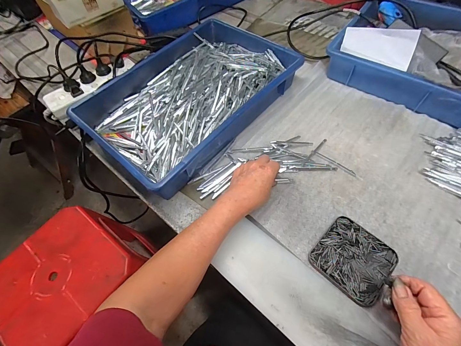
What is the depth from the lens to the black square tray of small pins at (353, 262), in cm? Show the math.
Opposite edges: (313, 247), (393, 307)
True size across the view ≈ 15.2 cm
Size in pixels = √((393 - 313)² + (307 - 247)²) = 100 px
Focal length ≈ 240 px
Depth = focal length × true size / size in pixels = 240 × 15.2 / 100 = 36.5 cm
